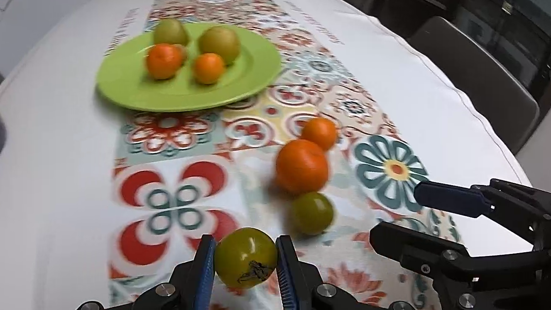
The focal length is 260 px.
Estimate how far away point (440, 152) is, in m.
0.237
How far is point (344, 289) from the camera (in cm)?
14.6
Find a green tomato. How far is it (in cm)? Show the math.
Pixel: (311, 209)
Edges: (313, 192), (313, 234)
Span in the image = 234 - 192 = 42 px
Actual span ~ 2.7 cm
Distance from the camera = focal length * actual span / span in the image = 260 * 2.7 / 42 = 16.7 cm
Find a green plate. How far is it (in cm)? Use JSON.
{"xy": [124, 82], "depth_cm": 24.5}
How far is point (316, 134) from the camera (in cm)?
19.4
